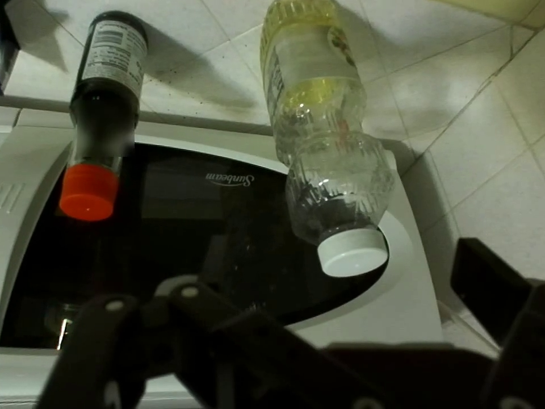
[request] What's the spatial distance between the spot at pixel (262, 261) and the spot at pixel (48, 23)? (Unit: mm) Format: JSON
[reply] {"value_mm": 262}
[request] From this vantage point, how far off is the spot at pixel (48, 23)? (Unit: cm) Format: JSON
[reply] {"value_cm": 33}
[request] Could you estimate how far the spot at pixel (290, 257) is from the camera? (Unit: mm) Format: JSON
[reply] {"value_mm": 373}
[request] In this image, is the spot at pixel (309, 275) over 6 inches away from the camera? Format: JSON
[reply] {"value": true}
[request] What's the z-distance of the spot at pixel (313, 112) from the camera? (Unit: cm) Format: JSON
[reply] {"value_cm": 28}
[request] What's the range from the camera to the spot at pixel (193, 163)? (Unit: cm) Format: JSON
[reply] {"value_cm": 40}
